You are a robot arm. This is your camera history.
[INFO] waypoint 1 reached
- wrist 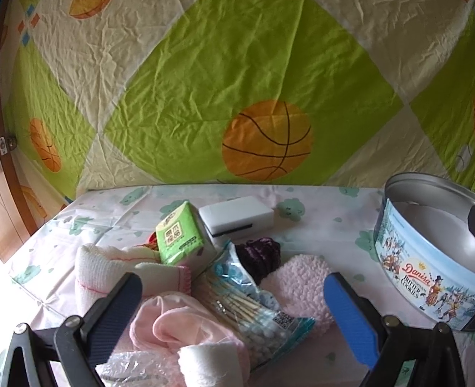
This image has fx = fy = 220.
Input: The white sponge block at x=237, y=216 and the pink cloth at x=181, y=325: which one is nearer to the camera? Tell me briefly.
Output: Looks like the pink cloth.
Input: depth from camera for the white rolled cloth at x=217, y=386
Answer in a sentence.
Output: The white rolled cloth at x=217, y=386 sits about 0.073 m away.
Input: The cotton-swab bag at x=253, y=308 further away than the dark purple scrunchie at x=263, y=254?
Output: No
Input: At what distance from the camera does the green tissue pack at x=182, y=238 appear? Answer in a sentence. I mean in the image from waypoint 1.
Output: I'd estimate 0.192 m.
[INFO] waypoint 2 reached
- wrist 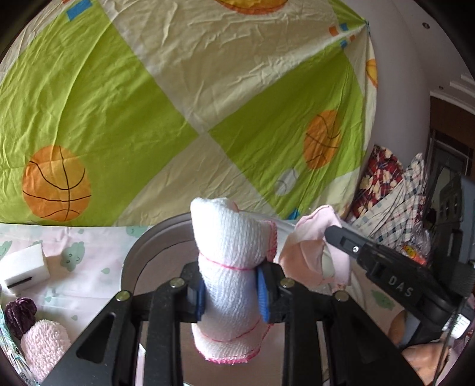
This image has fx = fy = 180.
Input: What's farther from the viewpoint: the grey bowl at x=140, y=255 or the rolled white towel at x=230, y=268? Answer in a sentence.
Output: My answer is the grey bowl.
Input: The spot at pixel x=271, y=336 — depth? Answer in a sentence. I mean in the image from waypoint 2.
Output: I'd estimate 0.156 m.
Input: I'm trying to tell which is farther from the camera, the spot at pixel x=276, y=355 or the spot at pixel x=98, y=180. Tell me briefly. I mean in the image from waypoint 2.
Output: The spot at pixel x=98, y=180, I'd say.
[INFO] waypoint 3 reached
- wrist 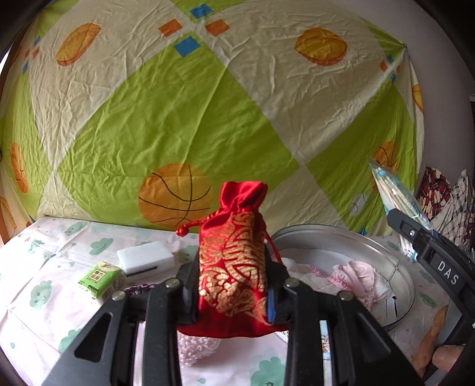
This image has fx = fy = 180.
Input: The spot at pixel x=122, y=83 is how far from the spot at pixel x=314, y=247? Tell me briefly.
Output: 0.515 m
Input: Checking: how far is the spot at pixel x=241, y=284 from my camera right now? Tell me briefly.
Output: Roughly 0.081 m.
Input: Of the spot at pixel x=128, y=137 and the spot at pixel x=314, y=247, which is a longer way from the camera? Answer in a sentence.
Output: The spot at pixel x=314, y=247 is the farther one.
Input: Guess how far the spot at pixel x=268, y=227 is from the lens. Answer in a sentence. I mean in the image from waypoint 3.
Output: That's 0.417 m.
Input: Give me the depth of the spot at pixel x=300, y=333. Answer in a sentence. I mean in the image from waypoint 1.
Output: That's 0.119 m.
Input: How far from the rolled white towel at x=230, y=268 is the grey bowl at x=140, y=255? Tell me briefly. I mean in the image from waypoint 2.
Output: Roughly 0.148 m.
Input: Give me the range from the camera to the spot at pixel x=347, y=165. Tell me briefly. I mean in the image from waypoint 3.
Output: 0.381 m.
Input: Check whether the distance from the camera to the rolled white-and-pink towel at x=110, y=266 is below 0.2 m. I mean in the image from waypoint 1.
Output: Yes
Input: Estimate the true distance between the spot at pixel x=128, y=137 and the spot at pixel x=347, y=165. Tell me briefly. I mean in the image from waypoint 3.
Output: Just about 0.491 m.
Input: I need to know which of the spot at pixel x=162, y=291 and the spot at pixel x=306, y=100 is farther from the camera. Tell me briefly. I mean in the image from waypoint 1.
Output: The spot at pixel x=306, y=100, I'd say.
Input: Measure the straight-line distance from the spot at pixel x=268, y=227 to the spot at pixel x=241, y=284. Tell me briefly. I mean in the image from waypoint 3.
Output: Just about 0.346 m.
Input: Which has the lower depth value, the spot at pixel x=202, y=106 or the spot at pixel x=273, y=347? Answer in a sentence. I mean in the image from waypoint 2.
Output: The spot at pixel x=273, y=347 is closer.
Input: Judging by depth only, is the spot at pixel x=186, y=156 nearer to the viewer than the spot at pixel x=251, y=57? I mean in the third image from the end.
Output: No
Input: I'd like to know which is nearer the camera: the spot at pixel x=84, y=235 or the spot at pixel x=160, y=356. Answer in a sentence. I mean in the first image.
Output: The spot at pixel x=160, y=356 is closer to the camera.
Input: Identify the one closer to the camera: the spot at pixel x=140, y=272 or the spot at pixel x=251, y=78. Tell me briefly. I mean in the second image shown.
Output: The spot at pixel x=140, y=272, by the look of it.
